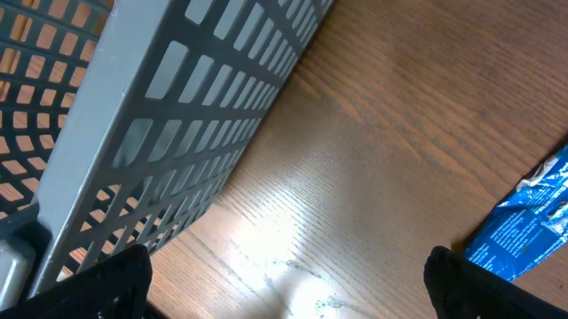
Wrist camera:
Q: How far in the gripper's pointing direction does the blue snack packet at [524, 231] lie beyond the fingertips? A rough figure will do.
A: That'd be 15cm.
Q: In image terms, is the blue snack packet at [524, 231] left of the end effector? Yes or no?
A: No.
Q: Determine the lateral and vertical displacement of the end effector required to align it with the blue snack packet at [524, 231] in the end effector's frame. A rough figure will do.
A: You'd move 23cm right and 11cm down.
